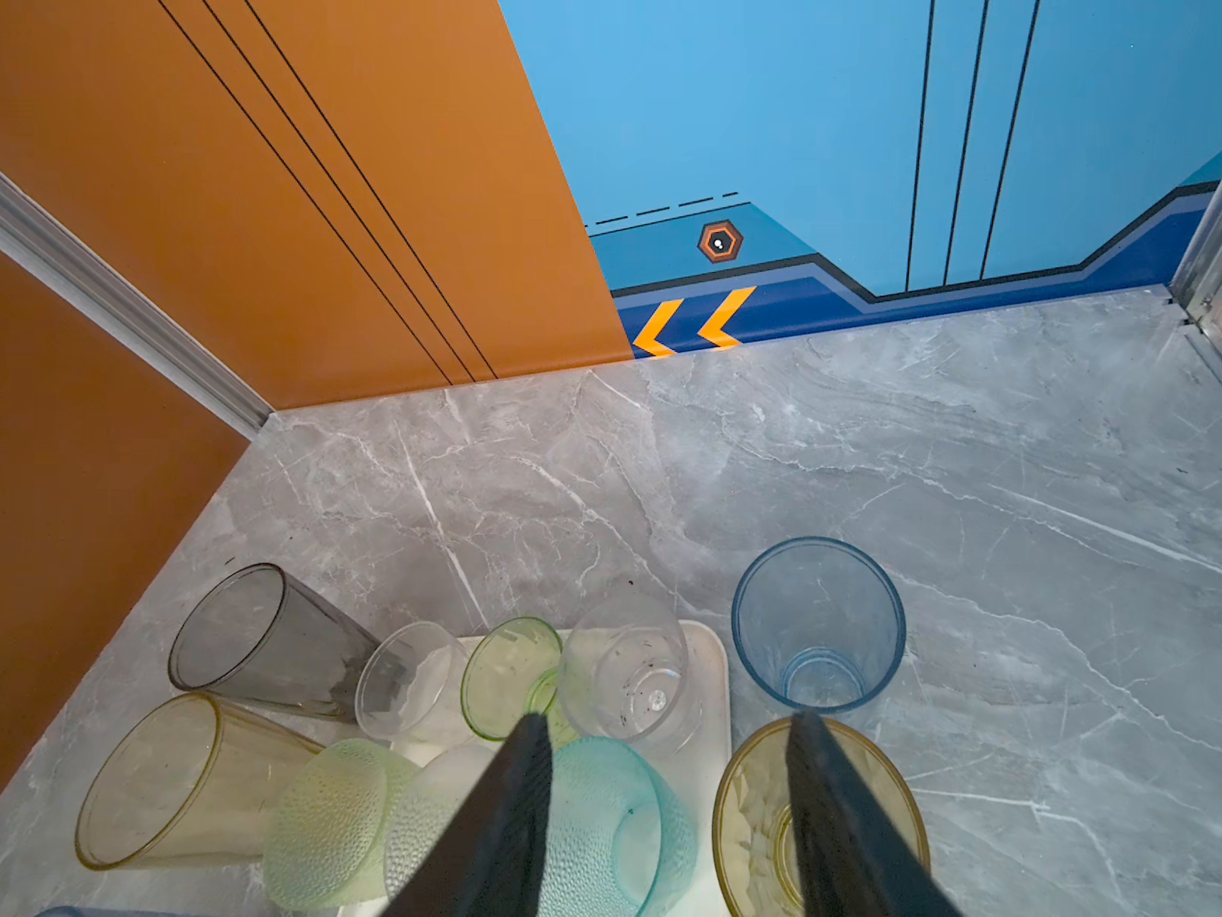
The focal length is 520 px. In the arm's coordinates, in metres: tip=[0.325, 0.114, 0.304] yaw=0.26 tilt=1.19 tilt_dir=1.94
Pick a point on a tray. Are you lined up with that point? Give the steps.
Tray: pixel (691, 769)
Going straight down, the gripper lands at: (774, 835)
Offset right in the picture ≈ -0.065 m
Offset up in the picture ≈ 0.047 m
Picture right, in the arm's axes = (cos(yaw), sin(yaw)) = (cos(0.26), sin(0.26)) = (0.966, 0.257)
Picture up, in the arm's axes = (-sin(yaw), cos(yaw)) = (-0.257, 0.966)
Move = offset right × picture right + offset up × picture up = -0.065 × (0.966, 0.257) + 0.047 × (-0.257, 0.966) = (-0.075, 0.029) m
Target = tip + move = (0.325, 0.114) + (-0.075, 0.029) = (0.250, 0.143) m
Length of the move = √((-0.075)² + 0.029²) = 0.080 m
Lined up (within 0.02 m)? 0.080 ≥ 0.02, so no
